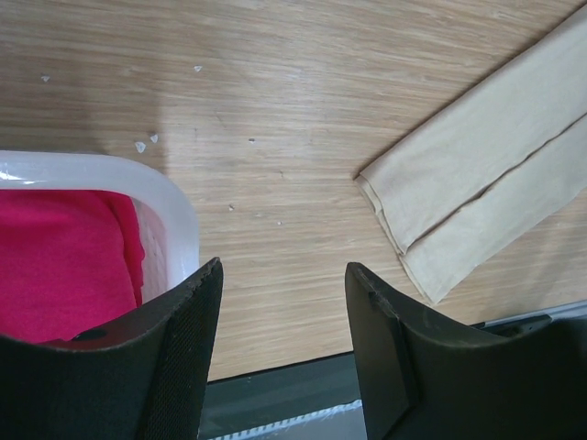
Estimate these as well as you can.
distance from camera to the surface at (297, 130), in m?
around 0.263 m
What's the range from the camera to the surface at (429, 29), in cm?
around 25.7 cm
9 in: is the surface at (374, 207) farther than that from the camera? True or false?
true
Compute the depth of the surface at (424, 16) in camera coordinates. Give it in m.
around 0.250 m
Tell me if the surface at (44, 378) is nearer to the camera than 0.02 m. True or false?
false
